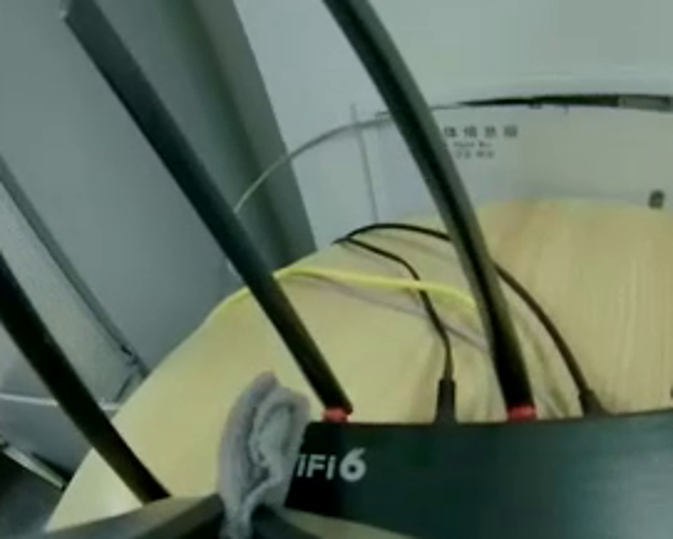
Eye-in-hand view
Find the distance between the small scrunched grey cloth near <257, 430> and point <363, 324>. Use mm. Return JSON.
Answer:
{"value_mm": 164}
